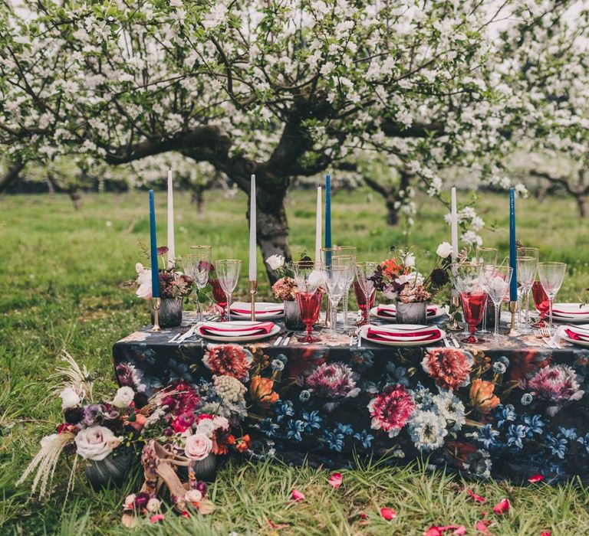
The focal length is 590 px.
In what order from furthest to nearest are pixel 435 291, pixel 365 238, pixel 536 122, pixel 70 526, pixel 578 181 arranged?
pixel 578 181, pixel 365 238, pixel 536 122, pixel 435 291, pixel 70 526

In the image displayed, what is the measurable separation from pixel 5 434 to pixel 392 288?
274cm

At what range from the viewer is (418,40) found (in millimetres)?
5086

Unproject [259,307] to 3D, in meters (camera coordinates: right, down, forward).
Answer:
(-0.23, 0.26, 3.92)

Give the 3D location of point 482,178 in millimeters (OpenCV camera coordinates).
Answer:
(2090, -1004, 6562)

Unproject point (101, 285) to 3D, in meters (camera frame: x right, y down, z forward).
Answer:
(-2.79, 0.26, 8.52)

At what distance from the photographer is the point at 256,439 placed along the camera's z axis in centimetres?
345

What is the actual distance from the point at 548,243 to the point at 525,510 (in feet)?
32.8

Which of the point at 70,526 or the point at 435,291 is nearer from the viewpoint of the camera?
the point at 70,526

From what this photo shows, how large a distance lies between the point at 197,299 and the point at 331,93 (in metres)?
2.23

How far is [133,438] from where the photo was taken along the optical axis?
10.6ft

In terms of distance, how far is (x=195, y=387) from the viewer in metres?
3.36

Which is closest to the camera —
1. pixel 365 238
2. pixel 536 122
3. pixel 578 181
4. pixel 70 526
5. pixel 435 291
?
pixel 70 526

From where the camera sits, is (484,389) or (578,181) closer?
(484,389)

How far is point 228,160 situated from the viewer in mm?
6531

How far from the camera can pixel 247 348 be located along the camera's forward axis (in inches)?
128

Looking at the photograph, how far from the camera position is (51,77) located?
220 inches

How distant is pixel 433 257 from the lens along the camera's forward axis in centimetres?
993

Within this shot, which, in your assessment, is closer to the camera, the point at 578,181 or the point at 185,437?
the point at 185,437

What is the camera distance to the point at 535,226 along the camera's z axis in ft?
54.9

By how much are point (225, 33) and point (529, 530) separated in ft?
13.4

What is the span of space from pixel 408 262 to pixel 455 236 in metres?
0.33

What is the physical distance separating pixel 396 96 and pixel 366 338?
9.44ft
